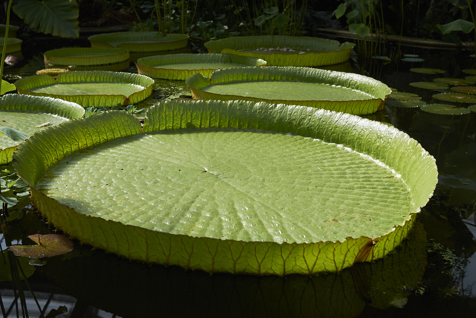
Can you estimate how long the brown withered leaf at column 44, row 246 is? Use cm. 18 centimeters.
